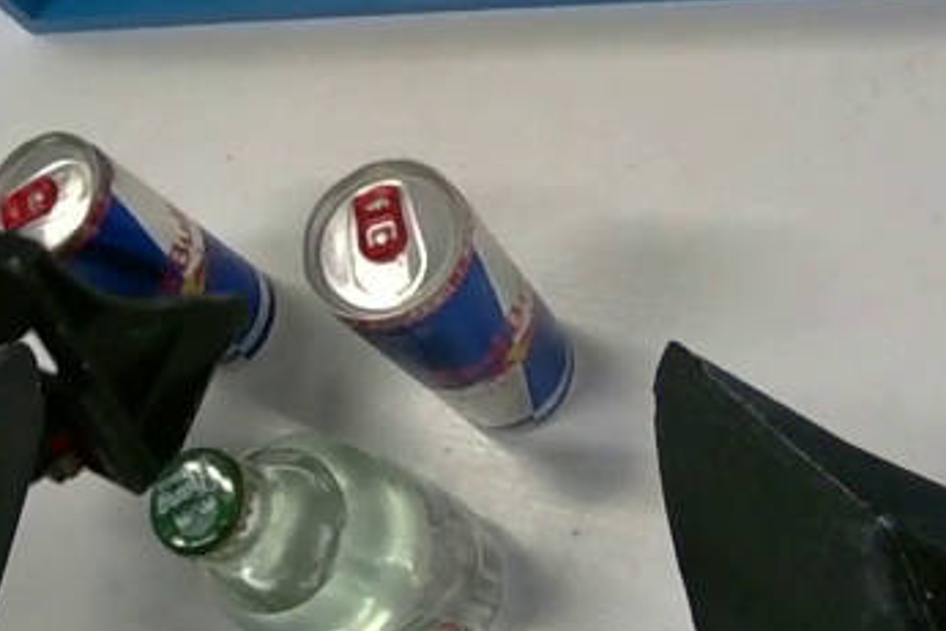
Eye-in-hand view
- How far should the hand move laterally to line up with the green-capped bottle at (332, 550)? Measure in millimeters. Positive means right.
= -8
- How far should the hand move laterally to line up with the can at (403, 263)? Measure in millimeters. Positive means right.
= 11
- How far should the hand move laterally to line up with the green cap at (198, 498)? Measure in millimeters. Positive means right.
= -40
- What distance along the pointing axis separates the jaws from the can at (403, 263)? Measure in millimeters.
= 113
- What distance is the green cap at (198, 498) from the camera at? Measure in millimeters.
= 263
